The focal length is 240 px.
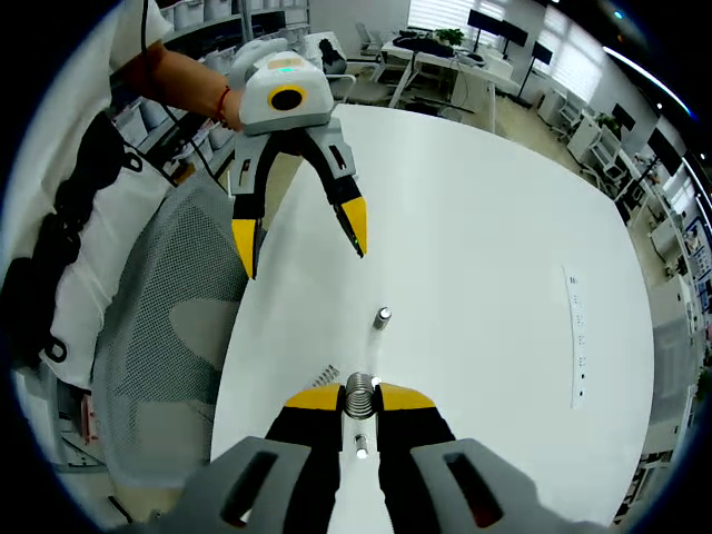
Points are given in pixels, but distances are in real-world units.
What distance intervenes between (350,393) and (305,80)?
200mm

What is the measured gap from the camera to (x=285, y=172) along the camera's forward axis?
1.515 m

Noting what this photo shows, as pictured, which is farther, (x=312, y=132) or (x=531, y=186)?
(x=531, y=186)

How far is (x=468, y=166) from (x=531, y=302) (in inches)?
13.10

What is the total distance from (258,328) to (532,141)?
3345 mm

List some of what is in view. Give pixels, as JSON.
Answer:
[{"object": "grey mesh chair", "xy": [168, 335]}]

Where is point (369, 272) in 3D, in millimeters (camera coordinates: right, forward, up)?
(14, 339, 6)

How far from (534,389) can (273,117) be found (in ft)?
1.554

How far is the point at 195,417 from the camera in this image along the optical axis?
23.2 cm

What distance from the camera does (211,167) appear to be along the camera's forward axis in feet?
4.493

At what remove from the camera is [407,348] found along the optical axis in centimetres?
29.3

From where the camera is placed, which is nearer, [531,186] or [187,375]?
[187,375]

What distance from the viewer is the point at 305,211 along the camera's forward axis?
385 millimetres

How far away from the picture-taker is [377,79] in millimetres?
1546

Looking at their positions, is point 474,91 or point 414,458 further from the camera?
point 474,91

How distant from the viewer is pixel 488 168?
46.7 centimetres

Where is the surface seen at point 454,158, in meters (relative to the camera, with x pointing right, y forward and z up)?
(0.221, 0.471, 0.276)

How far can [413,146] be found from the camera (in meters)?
0.481
